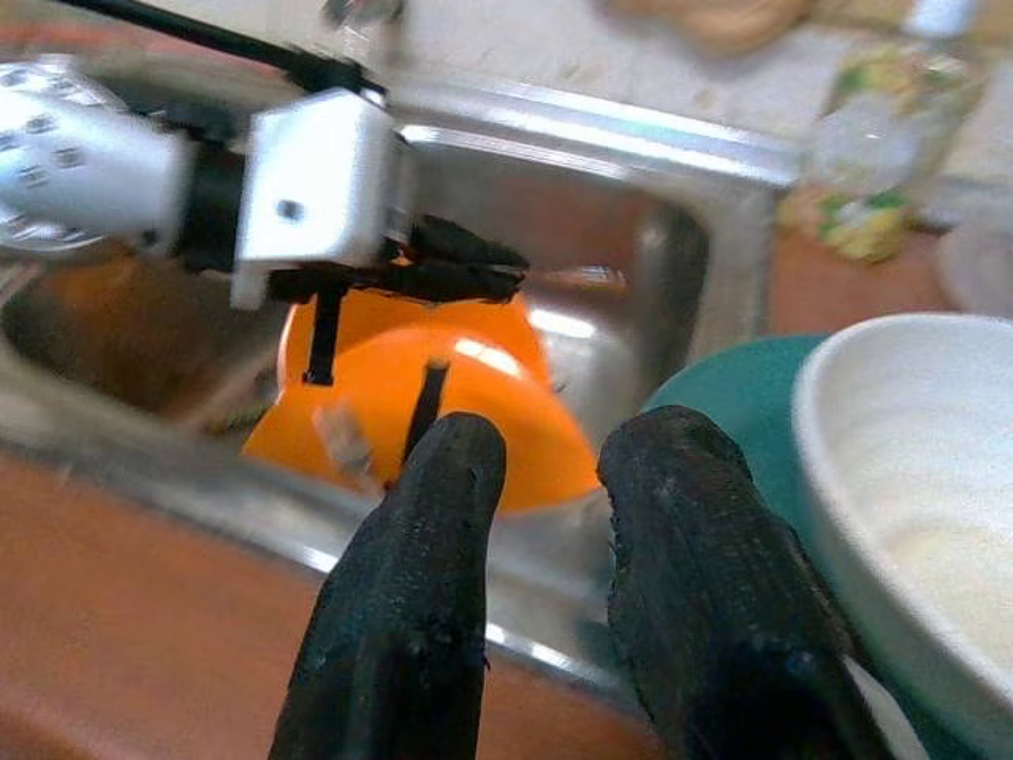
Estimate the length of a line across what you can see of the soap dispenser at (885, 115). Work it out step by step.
Real size ≈ 7.7 cm
Opposite edges: (833, 89), (949, 147)
Size in the image = sqrt((949 - 833)^2 + (147 - 89)^2) = 130 px
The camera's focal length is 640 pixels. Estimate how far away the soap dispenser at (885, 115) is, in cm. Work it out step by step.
Distance from the camera = focal length * real size / size in the image = 640 * 7.7 / 130 = 37.9 cm
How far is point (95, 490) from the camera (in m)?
0.232
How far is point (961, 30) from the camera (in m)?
0.371
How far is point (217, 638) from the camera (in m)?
0.190
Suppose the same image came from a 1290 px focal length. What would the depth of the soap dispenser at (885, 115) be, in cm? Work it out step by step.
Distance from the camera = focal length * real size / size in the image = 1290 * 7.7 / 130 = 76.4 cm
